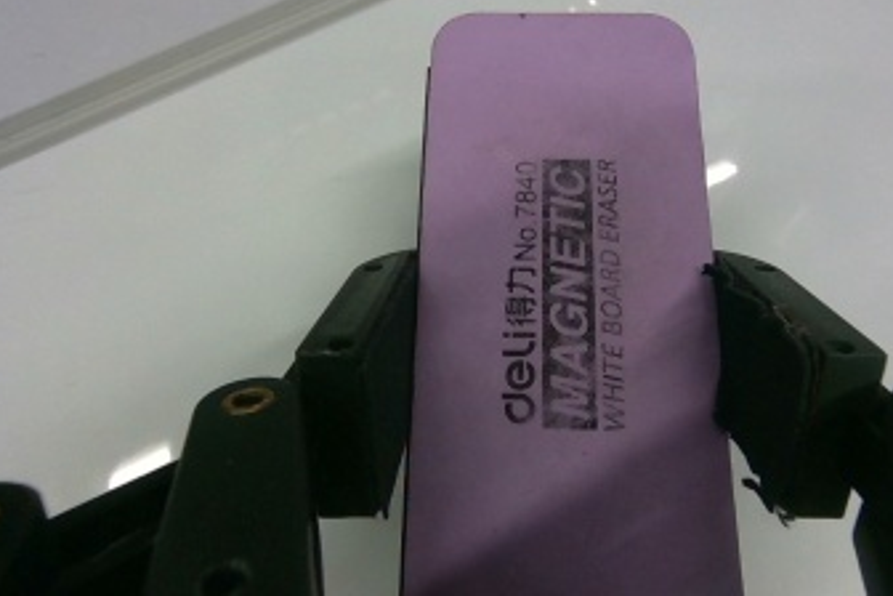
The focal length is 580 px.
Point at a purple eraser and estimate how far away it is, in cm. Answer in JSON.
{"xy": [567, 490], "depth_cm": 7.9}
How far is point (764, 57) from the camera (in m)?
0.177
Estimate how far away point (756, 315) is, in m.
0.076
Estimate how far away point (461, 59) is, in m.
0.099
